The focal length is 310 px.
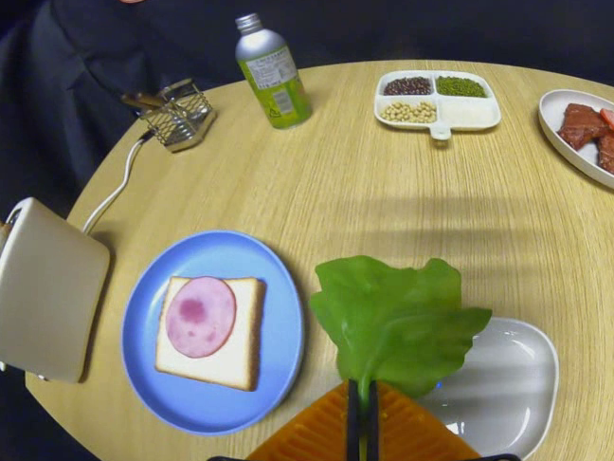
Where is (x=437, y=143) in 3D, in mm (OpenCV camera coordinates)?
(141, -115, 315)

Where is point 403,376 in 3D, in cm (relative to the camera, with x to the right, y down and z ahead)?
(4.4, 8.1, 12.9)

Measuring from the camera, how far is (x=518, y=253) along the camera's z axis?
218 millimetres

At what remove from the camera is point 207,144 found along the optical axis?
47.2cm

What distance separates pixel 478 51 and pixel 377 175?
0.400 meters

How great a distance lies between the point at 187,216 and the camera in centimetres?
38.4

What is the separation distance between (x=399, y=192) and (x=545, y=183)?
15.5 cm

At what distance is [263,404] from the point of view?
0.209 m

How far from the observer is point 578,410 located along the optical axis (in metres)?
0.128

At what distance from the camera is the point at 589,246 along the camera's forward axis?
0.632 feet

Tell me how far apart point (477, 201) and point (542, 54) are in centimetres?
43.4

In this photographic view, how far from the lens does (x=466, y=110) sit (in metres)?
0.317

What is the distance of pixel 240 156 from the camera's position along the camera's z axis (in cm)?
41.9

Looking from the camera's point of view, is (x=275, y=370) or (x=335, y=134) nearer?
(x=275, y=370)

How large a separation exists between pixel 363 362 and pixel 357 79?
48.2 cm

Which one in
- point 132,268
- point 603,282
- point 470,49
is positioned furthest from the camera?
point 470,49

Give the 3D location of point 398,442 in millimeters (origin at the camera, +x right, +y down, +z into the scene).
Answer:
(27, 80, 77)

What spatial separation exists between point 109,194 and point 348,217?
475 millimetres

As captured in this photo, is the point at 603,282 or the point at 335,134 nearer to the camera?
the point at 603,282

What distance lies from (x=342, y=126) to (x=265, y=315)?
0.280 m

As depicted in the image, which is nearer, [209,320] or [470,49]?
[209,320]

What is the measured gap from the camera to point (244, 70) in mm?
330

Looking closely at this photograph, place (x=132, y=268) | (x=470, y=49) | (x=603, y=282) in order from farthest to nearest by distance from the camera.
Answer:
1. (x=470, y=49)
2. (x=132, y=268)
3. (x=603, y=282)
